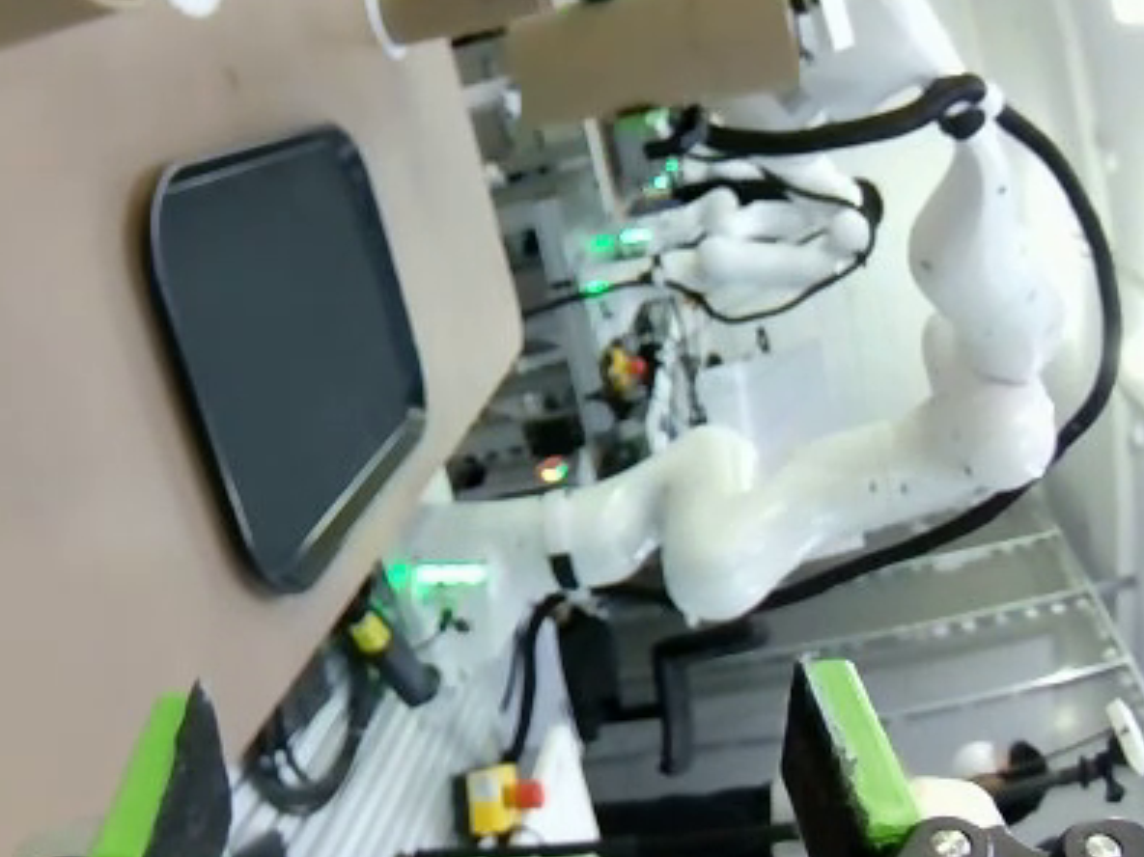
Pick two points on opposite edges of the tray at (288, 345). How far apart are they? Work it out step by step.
Actual span ≈ 26.1 cm
Edges: (236, 152), (345, 534)
Span in the image = √((345 - 236)² + (534 - 152)²) = 397 px
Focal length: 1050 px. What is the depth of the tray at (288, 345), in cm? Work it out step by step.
Distance from the camera = focal length · actual span / span in the image = 1050 · 26.1 / 397 = 69.0 cm
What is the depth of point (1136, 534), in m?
3.895
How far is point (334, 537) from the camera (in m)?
0.677
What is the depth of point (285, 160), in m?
0.729
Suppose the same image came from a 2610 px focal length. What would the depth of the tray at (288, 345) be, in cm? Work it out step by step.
Distance from the camera = focal length · actual span / span in the image = 2610 · 26.1 / 397 = 171.6 cm
